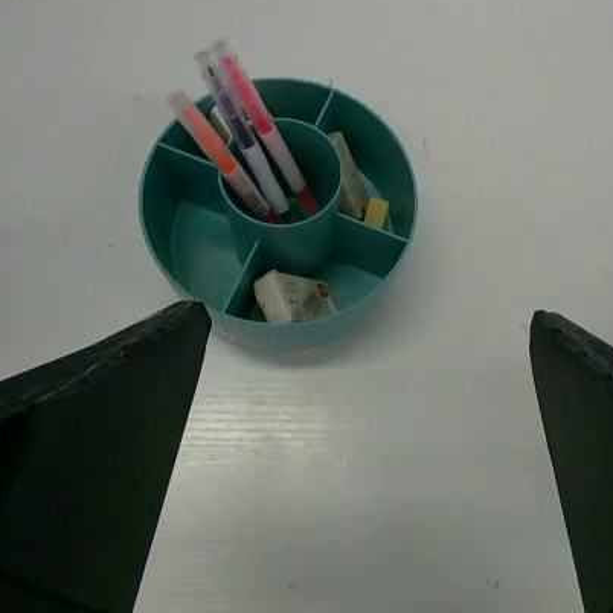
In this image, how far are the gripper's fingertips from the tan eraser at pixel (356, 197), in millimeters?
234 mm.

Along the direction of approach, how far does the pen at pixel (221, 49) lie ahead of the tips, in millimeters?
155 mm.

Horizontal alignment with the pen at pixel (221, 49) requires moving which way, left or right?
Left.

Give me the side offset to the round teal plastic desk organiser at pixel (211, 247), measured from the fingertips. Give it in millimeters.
108 mm left.

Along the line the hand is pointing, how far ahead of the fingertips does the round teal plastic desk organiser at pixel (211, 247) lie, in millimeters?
161 mm.

